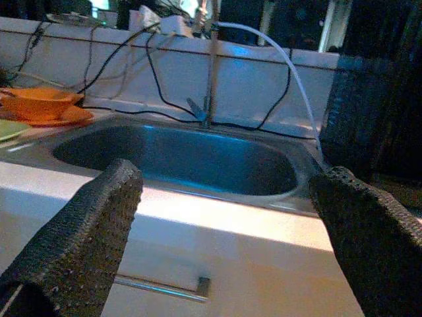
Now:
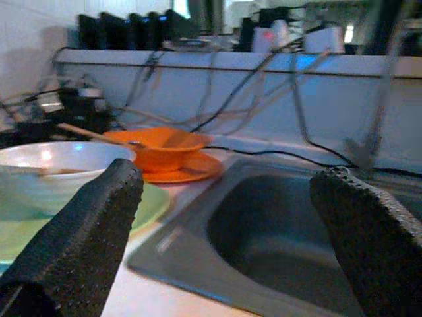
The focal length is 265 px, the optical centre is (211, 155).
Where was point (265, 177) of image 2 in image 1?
[129, 127]
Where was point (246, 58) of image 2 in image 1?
[118, 34]
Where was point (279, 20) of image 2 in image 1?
[143, 5]
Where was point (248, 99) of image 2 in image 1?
[123, 68]
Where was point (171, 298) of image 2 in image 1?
[4, 166]
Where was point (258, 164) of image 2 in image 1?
[128, 118]
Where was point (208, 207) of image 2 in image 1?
[64, 137]
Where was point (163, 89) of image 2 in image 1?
[53, 57]
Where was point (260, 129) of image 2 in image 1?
[135, 93]
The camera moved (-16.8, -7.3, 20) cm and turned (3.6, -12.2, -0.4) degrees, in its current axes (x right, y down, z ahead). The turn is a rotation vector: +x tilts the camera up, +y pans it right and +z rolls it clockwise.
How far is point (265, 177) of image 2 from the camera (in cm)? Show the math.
In image 1: (129, 127)
Lens distortion: small
With the camera's turn undone = (129, 127) rotated by (-3.6, 12.2, 0.4) degrees = (188, 144)
Shift in x = 188 - 265 = -77 px
Pixels from centre = 188 - 211 = -23 px
Depth = (focal length × move right - pixels from centre × move ahead) / shift = (265 × (-16.8) - (-23) × 20) / (-77) = (-4452 - (-460)) / (-77) = -3992 / (-77) = 51.8 cm
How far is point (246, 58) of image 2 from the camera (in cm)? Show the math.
In image 1: (118, 34)
Lens distortion: small
With the camera's turn undone = (118, 34) rotated by (-3.6, 12.2, 0.4) degrees = (180, 58)
Shift in x = 180 - 246 = -66 px
Pixels from centre = 180 - 211 = -31 px
Depth = (focal length × move right - pixels from centre × move ahead) / shift = (265 × (-16.8) - (-31) × 20) / (-66) = (-4452 - (-620)) / (-66) = -3832 / (-66) = 58.1 cm
